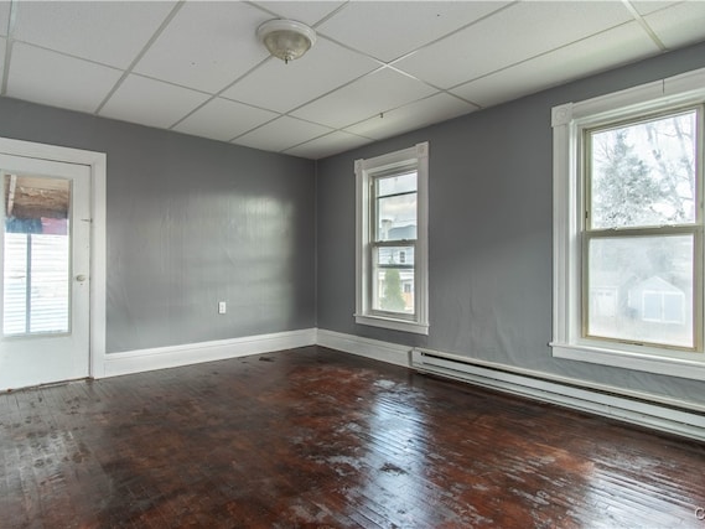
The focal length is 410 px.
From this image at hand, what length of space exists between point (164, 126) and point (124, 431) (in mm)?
3023

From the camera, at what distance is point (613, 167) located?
10.2 ft

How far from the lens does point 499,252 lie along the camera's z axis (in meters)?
3.69

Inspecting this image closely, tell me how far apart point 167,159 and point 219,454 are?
3.24 meters

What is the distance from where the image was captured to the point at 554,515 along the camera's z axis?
1830 millimetres

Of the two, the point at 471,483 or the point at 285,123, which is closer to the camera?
the point at 471,483

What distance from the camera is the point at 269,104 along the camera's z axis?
12.1 feet

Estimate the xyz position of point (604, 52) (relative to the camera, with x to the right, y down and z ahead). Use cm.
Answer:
(168, -141, 278)

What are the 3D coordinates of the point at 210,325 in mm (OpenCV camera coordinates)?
(-1641, 698, 4752)

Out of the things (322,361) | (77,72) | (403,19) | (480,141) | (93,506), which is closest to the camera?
(93,506)

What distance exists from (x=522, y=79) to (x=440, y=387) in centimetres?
263

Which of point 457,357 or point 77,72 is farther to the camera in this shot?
point 457,357

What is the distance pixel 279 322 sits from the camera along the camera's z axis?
5354 mm

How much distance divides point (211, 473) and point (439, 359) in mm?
2516

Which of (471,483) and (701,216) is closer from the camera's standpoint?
(471,483)

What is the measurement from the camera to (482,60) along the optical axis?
2886 mm

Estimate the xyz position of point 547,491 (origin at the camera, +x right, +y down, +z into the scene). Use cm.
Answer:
(95, 110, 203)

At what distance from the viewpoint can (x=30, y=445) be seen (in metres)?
2.53

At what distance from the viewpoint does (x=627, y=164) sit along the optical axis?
3043 millimetres

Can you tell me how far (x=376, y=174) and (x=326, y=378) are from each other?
246cm

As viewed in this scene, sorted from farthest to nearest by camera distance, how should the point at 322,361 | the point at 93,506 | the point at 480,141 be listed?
the point at 322,361
the point at 480,141
the point at 93,506

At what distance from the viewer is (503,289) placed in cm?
365

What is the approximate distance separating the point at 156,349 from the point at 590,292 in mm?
4113
